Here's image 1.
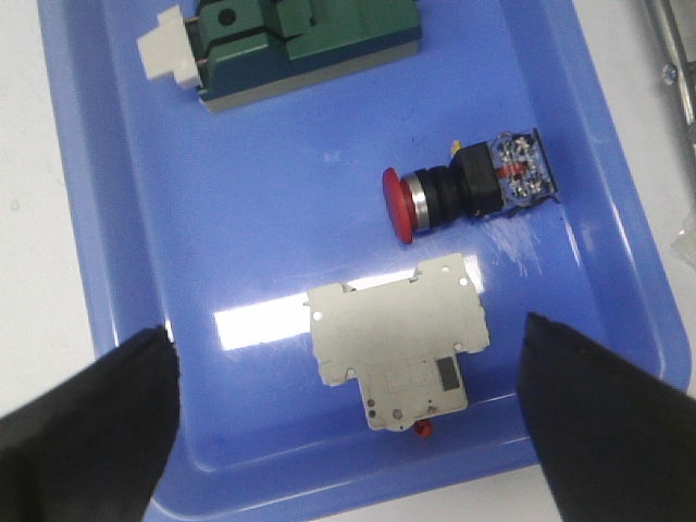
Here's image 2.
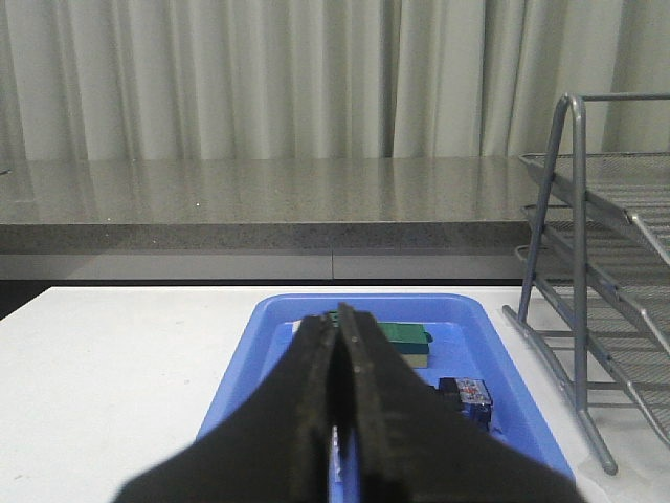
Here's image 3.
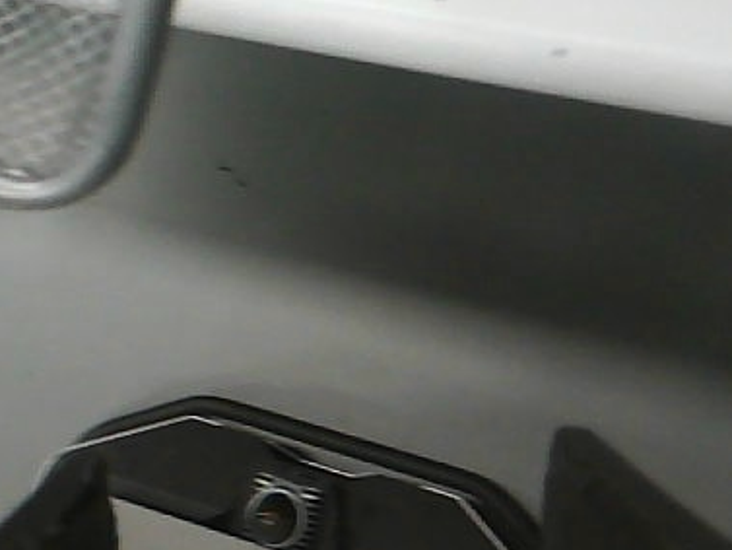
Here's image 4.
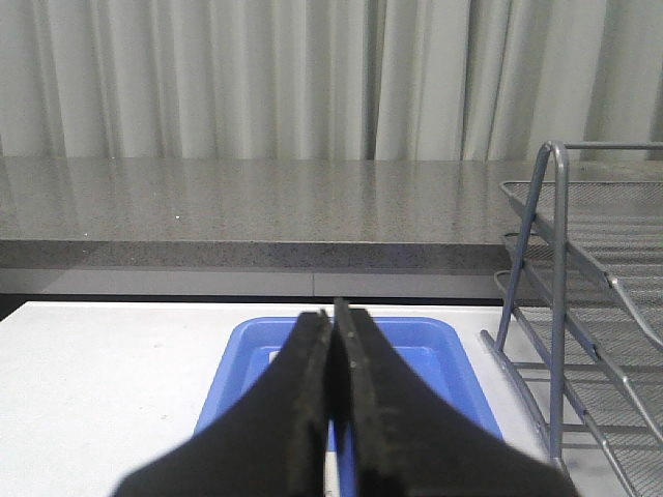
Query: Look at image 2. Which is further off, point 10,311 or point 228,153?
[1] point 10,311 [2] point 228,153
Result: 2
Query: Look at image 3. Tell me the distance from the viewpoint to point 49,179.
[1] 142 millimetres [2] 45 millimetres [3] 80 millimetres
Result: 1
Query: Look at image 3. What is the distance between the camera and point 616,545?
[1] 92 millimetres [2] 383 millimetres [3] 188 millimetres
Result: 1
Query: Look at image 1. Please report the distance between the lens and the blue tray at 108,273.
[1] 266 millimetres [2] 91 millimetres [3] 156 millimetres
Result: 1
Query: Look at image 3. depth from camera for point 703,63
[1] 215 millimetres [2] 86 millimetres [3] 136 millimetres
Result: 1
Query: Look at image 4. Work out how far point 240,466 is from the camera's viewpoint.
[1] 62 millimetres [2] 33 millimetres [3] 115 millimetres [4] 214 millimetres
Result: 1
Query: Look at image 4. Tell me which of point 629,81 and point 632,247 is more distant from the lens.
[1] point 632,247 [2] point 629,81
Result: 2
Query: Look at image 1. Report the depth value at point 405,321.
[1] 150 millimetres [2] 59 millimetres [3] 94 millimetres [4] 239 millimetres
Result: 4
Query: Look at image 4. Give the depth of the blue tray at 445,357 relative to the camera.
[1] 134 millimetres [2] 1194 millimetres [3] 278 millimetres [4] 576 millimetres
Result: 4
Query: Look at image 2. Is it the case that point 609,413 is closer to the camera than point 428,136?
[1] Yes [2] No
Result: 1
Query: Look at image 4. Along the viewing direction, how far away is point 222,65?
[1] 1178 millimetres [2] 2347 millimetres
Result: 1
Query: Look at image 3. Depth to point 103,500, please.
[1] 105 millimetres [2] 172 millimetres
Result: 1
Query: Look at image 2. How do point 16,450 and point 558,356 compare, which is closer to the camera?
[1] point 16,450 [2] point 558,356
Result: 1
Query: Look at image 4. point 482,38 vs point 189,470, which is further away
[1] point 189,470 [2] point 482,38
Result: 2
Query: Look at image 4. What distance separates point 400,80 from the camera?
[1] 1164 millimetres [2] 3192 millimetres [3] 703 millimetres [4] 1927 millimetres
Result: 1
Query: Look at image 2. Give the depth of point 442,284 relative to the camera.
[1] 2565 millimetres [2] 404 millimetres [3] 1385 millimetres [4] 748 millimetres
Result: 4
